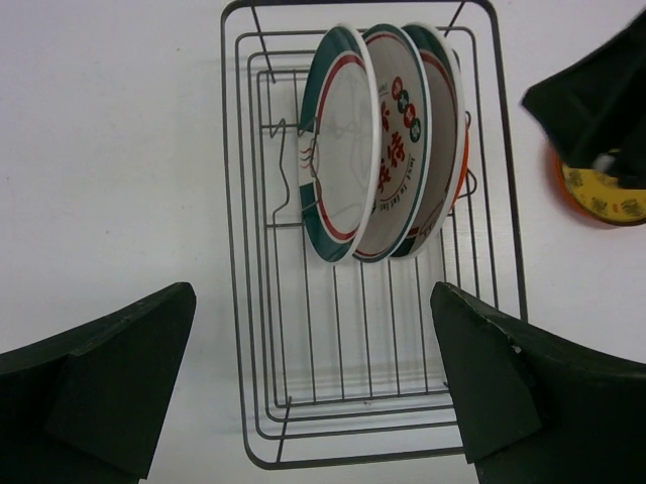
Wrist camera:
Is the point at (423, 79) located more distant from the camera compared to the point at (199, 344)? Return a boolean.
False

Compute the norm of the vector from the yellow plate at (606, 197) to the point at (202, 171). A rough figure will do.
46 centimetres

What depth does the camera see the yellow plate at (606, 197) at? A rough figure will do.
45 centimetres

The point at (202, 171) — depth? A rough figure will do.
44 centimetres

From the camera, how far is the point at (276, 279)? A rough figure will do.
44 centimetres

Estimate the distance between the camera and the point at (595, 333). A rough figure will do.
45 centimetres

